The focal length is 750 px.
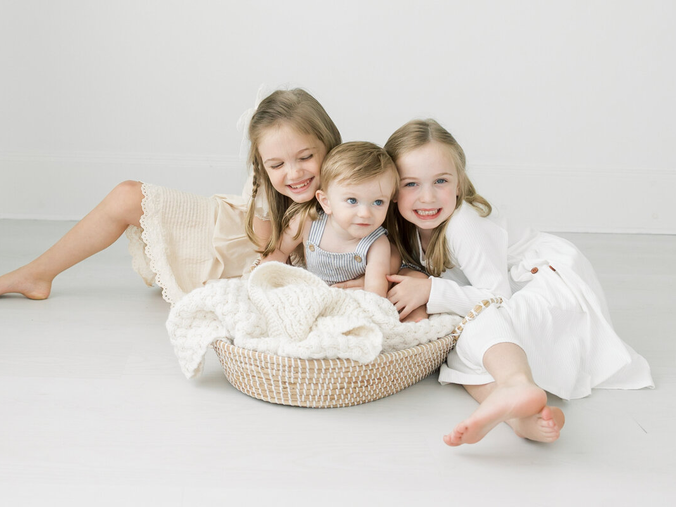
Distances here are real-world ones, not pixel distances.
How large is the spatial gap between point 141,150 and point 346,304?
1559 millimetres

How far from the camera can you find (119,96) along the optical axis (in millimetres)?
2597

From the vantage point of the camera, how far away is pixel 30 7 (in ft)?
8.15

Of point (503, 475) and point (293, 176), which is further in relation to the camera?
point (293, 176)

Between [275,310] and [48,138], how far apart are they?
165 centimetres

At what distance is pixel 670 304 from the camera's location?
201 centimetres

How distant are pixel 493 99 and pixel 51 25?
1.56 metres

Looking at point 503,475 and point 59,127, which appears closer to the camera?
point 503,475

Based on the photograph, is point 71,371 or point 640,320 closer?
point 71,371

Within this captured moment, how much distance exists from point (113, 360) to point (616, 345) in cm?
99

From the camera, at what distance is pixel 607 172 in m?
2.83

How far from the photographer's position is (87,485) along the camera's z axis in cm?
104

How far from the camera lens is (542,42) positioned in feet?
8.82

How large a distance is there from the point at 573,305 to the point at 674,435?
302 millimetres

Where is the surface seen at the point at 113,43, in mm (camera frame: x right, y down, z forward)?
(-766, -717, 2542)

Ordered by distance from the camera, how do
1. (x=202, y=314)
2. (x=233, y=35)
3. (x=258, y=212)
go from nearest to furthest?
(x=202, y=314)
(x=258, y=212)
(x=233, y=35)

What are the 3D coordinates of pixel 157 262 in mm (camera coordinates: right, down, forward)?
(-421, 21, 1735)

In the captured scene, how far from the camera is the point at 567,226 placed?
9.42 ft

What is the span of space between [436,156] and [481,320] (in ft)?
1.16

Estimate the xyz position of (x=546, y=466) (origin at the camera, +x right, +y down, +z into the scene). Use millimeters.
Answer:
(321, 327, 1156)

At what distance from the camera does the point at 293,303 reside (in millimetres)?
1328

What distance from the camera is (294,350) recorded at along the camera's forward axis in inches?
49.4

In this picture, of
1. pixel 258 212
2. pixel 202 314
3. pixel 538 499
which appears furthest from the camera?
pixel 258 212
